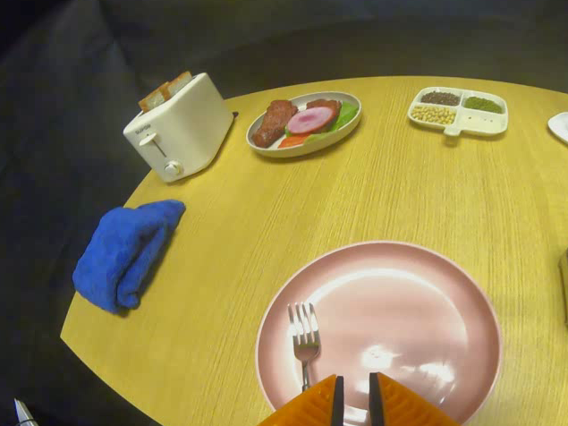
ok so pixel (415,168) and the pink plate @ (404,305), which one is further away from the camera in this shot
Pixel (415,168)
Which of these is closer to the viewer: pixel (199,158) or the silver fork @ (304,341)?
The silver fork @ (304,341)
Is pixel (285,416) farther from the camera than pixel (419,145)? Write 1 for yes and 0 for no.
0
